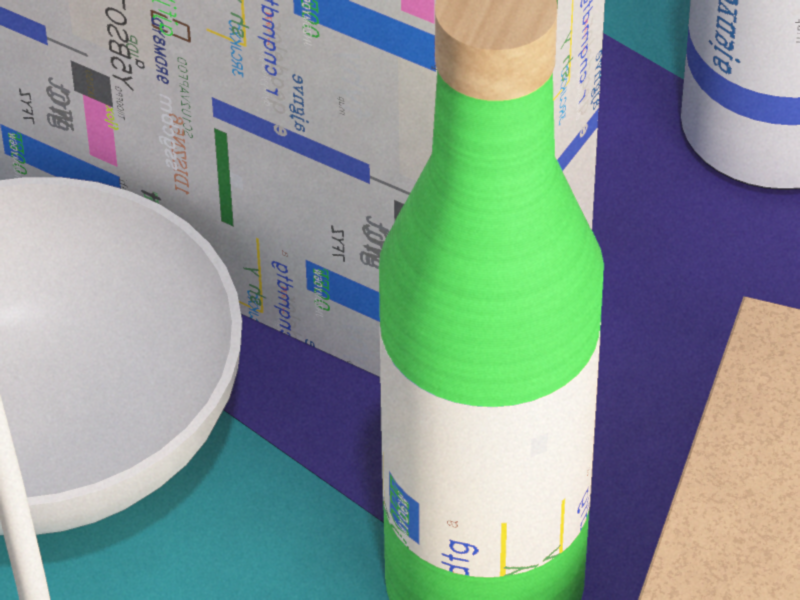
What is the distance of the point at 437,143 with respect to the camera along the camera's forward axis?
76.8 cm

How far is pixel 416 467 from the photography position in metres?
0.84

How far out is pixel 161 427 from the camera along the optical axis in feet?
3.09

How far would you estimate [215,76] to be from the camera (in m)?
0.91

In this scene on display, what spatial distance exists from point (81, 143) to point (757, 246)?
22.5 cm

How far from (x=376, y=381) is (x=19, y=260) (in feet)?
0.40

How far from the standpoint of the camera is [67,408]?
953mm

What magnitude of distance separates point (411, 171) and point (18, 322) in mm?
159

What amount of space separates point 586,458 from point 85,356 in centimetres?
19.3

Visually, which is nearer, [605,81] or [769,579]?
[769,579]

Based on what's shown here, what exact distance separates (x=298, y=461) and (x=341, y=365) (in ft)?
0.14

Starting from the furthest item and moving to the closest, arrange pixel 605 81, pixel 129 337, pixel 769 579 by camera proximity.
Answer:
pixel 605 81
pixel 129 337
pixel 769 579

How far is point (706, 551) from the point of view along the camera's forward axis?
33.82 inches

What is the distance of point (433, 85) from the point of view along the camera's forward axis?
85.5 centimetres

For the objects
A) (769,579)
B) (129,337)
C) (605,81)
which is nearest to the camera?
(769,579)

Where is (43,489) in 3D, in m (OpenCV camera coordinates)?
(-0.109, 0.058, 0.931)

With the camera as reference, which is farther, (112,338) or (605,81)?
(605,81)

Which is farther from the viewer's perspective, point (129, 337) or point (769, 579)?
point (129, 337)

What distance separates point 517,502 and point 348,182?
12.3 centimetres

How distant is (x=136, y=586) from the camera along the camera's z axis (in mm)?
913

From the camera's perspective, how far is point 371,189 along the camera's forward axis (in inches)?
35.54

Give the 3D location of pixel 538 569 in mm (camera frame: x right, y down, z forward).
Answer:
(40, 77, 867)

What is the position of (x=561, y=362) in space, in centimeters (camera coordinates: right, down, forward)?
(4.3, 1.7, 80.3)
